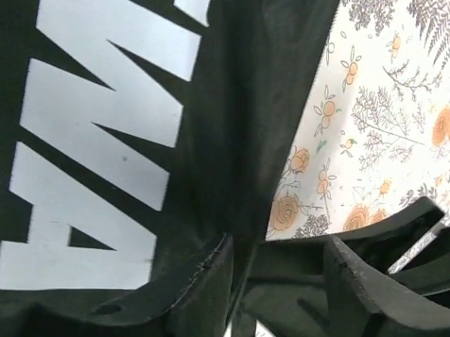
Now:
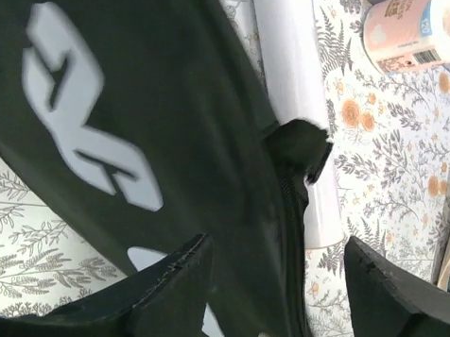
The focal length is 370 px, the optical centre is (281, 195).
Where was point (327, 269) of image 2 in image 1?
[415, 22]
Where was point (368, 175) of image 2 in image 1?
out of view
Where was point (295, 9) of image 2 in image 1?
out of view
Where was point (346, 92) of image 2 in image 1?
out of view
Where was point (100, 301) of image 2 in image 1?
on the gripper
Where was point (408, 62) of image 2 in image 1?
out of view
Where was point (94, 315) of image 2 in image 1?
on the gripper
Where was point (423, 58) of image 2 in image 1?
out of view
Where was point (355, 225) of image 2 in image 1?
out of view
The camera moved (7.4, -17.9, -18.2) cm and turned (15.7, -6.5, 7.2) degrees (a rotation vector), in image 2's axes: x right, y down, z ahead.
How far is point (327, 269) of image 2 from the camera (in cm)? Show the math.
Match in image 1: (415, 22)
Lens distortion: small
With the camera's turn undone = (415, 22) rotated by (-15.7, 6.5, -7.2) degrees = (434, 112)
Shift in y = 112 - 269 = -157 px
Pixels from centre = 112 - 195 = -83 px
Depth = (focal length × move down - pixels from centre × move ahead) / shift = (370 × (-17.9) - (-83) × (-18.2)) / (-157) = (-6623 - 1510.6) / (-157) = -8133.6 / (-157) = 51.8 cm
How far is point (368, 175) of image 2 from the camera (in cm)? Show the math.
Match in image 1: out of view, so can't triangulate
Estimated depth ≈ 56.4 cm
